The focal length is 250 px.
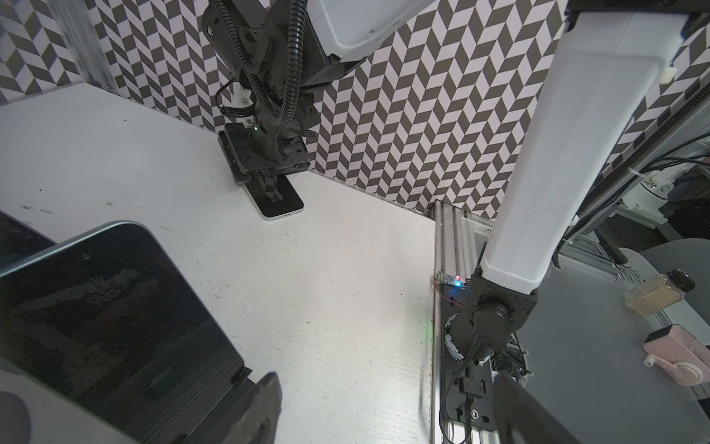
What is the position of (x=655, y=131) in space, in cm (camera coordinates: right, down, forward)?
(45.7, -17.7, 41.5)

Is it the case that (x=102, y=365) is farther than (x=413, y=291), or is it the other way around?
(x=413, y=291)

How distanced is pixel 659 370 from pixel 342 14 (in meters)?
0.71

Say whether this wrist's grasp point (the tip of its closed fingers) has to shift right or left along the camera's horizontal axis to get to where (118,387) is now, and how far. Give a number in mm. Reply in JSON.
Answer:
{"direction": "left", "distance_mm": 153}

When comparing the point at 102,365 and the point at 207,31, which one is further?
the point at 207,31

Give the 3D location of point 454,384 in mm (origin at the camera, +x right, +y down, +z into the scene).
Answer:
(90, 166, 312)

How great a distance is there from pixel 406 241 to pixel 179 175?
386mm

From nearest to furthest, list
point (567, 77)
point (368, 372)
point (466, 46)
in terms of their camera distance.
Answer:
point (567, 77) < point (368, 372) < point (466, 46)

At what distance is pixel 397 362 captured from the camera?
317mm

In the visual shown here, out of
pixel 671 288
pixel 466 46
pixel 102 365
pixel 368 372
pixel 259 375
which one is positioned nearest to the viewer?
pixel 102 365

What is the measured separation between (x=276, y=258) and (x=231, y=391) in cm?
15.9

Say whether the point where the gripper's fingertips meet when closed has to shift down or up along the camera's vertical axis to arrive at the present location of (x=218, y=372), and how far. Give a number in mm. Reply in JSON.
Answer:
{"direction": "down", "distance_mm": 46}

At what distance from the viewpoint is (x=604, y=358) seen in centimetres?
42.7

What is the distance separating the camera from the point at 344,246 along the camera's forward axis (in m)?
0.41

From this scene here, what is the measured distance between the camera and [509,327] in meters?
0.27

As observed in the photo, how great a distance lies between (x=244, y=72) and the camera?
0.27 m

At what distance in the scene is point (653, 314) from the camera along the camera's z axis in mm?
552

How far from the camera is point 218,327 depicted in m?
0.19

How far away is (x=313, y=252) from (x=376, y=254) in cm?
10.4

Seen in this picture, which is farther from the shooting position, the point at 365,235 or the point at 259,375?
the point at 365,235

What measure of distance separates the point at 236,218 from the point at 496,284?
0.37 meters

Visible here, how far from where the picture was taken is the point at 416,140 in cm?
50.1

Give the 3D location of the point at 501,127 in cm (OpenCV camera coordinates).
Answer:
(22.2, -20.0, 46.1)

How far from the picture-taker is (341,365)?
0.29m

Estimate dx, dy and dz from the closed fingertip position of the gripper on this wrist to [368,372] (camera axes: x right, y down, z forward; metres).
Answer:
(-0.015, 0.095, 0.204)

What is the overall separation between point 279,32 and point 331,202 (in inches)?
10.45

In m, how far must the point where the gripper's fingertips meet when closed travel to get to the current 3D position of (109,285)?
0.15
